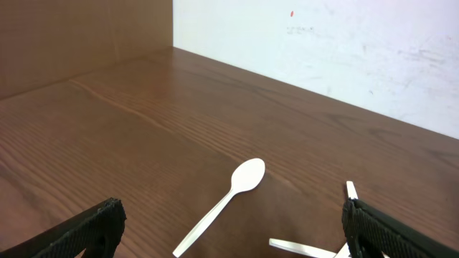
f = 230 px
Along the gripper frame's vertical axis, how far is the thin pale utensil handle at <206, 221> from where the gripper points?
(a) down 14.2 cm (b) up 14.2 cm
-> (a)
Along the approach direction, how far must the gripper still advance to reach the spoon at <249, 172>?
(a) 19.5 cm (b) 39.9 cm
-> (a)
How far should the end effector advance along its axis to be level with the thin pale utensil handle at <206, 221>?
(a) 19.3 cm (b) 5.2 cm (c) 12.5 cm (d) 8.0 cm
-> (c)
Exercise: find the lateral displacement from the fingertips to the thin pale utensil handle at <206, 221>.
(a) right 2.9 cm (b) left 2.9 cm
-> (b)
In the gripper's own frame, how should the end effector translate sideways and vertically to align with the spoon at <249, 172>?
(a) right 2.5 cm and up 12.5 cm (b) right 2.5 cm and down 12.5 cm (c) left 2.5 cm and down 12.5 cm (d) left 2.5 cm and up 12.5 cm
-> (b)
